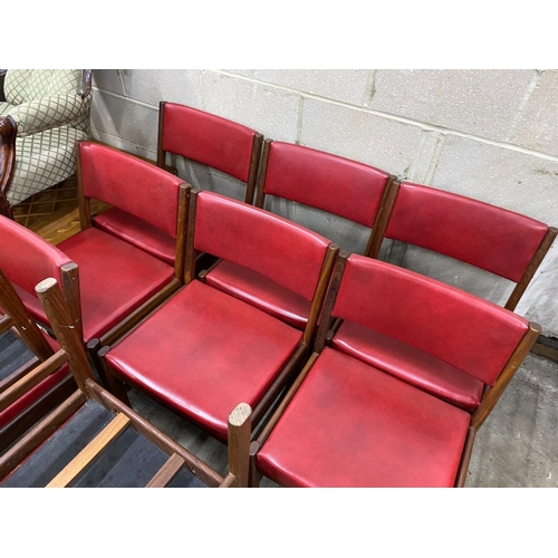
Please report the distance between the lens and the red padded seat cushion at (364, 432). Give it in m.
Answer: 1.16m
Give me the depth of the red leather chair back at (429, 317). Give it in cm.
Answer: 114cm
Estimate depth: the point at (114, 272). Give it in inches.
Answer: 59in
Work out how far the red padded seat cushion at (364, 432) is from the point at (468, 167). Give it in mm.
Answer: 786mm
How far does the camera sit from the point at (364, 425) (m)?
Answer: 1.17m
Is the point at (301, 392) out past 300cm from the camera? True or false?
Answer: false
